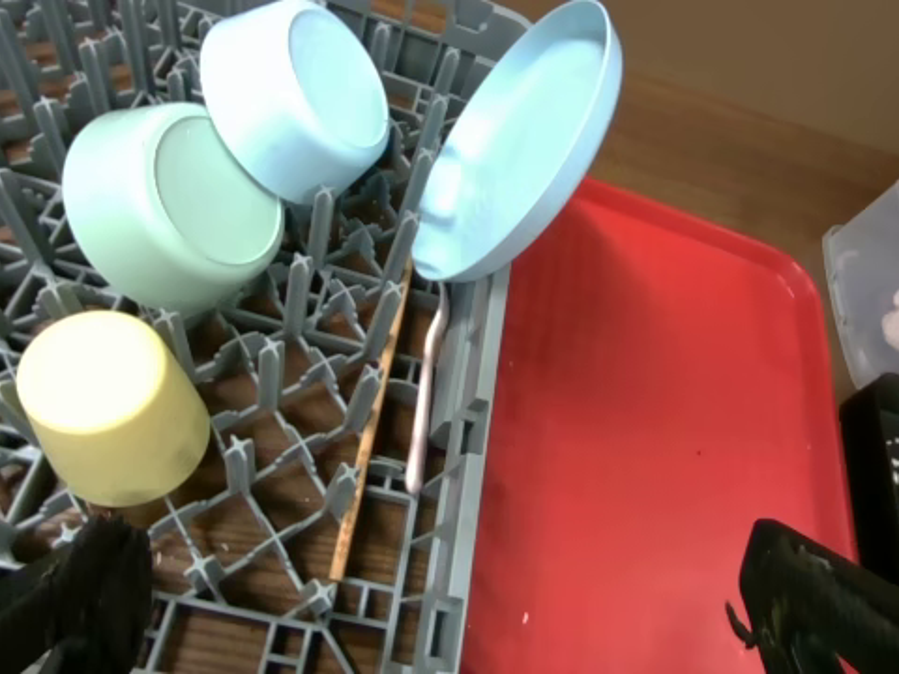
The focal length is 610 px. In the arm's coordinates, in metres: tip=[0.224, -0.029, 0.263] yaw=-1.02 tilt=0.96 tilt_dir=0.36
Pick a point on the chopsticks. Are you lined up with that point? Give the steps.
Chopsticks: pixel (371, 424)
Going straight down, the gripper lands at: (315, 622)
Offset right in the picture ≈ 0.020 m
Offset up in the picture ≈ 0.107 m
Picture right, in the arm's axes = (cos(yaw), sin(yaw)) = (cos(-1.02), sin(-1.02)) = (0.523, -0.852)
Picture up, in the arm's axes = (-sin(yaw), cos(yaw)) = (0.852, 0.523)
Move = offset right × picture right + offset up × picture up = 0.020 × (0.523, -0.852) + 0.107 × (0.852, 0.523) = (0.102, 0.039) m
Target = tip + move = (0.224, -0.029) + (0.102, 0.039) = (0.326, 0.010) m
Length of the move = √(0.102² + 0.039²) = 0.109 m
Lined up (within 0.02 m)? 0.109 ≥ 0.02, so no
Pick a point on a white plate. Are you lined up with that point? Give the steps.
White plate: pixel (521, 139)
Going straight down, the gripper lands at: (315, 622)
Offset right in the picture ≈ 0.095 m
Offset up in the picture ≈ 0.283 m
Picture right, in the arm's axes = (cos(yaw), sin(yaw)) = (cos(-1.02), sin(-1.02)) = (0.523, -0.852)
Picture up, in the arm's axes = (-sin(yaw), cos(yaw)) = (0.852, 0.523)
Move = offset right × picture right + offset up × picture up = 0.095 × (0.523, -0.852) + 0.283 × (0.852, 0.523) = (0.291, 0.067) m
Target = tip + move = (0.224, -0.029) + (0.291, 0.067) = (0.515, 0.038) m
Length of the move = √(0.291² + 0.067²) = 0.299 m
Lined up (within 0.02 m)? 0.299 ≥ 0.02, so no
